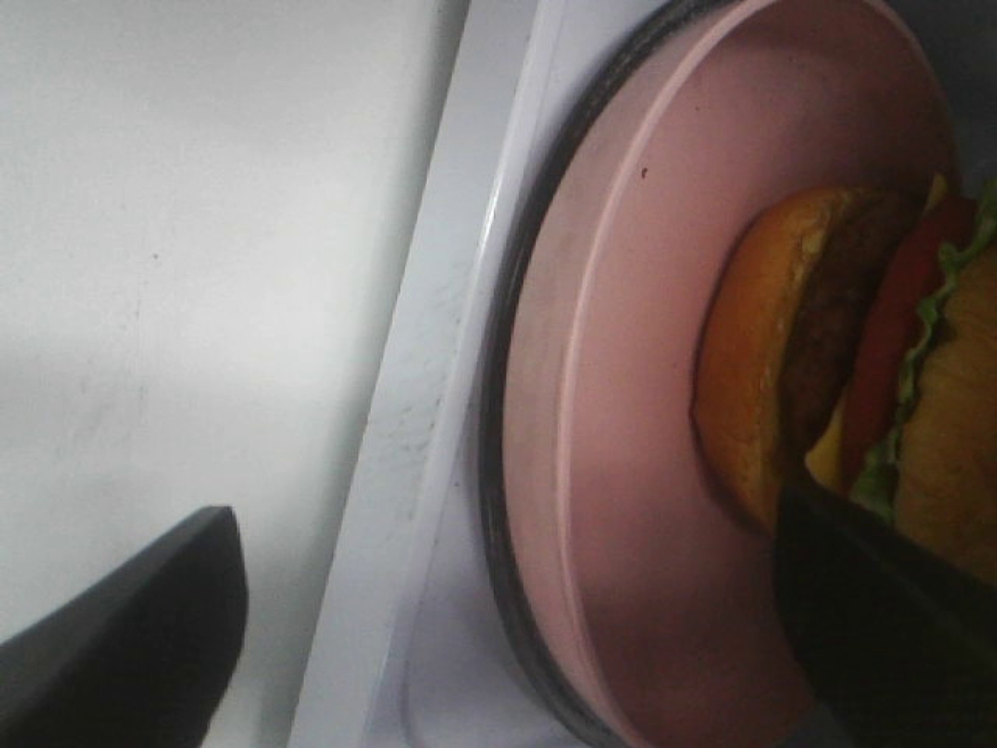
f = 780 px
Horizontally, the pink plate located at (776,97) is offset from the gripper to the right.
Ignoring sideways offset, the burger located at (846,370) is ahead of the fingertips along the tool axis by 7 centimetres.
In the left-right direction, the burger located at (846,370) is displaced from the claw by 8 centimetres to the right.
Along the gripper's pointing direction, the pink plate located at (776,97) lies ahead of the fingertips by 12 centimetres.
